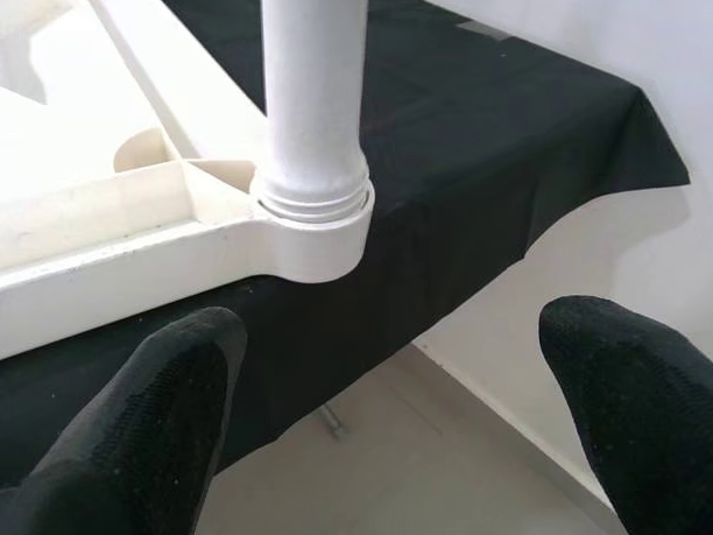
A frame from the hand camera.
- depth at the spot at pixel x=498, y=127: 39 centimetres.
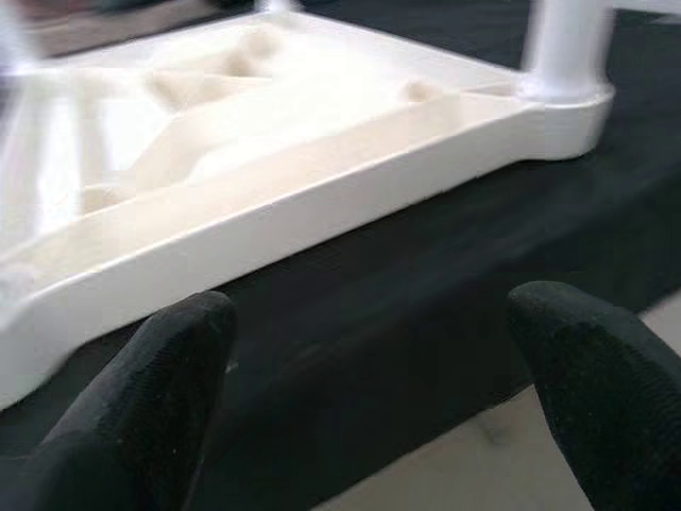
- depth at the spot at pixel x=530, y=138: 27 centimetres.
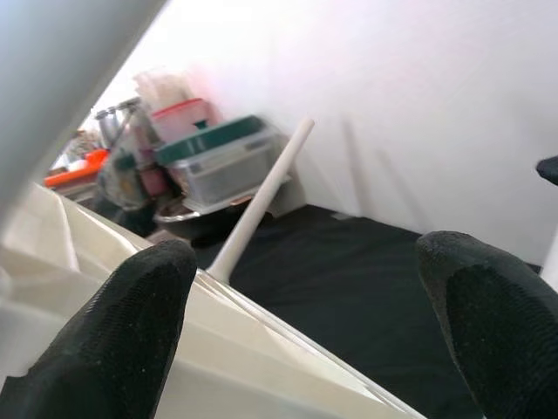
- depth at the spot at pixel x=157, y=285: 8 centimetres.
